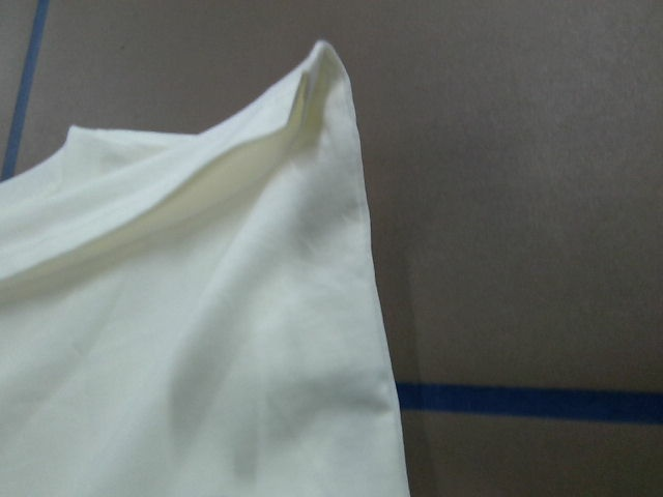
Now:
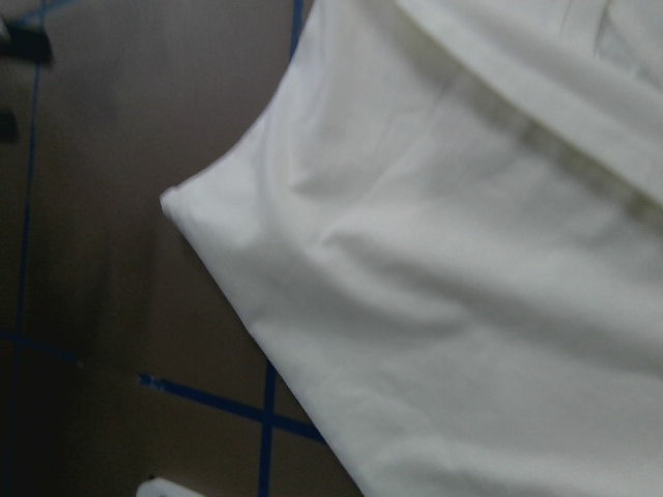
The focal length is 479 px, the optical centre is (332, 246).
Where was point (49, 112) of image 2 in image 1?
out of view
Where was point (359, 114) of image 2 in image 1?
out of view
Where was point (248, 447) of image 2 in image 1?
out of view
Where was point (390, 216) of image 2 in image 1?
out of view
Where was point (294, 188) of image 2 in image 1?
out of view
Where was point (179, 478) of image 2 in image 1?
out of view
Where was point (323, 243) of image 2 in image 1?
out of view
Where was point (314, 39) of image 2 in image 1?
out of view
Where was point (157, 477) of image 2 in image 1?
out of view
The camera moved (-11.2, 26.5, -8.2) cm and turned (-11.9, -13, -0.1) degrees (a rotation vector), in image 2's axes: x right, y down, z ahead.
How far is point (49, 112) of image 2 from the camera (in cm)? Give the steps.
Match in image 1: out of view, so can't triangulate
Estimated depth ≈ 57.6 cm
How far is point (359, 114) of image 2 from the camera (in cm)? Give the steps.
Match in image 1: out of view, so can't triangulate
Estimated depth ≈ 34.1 cm
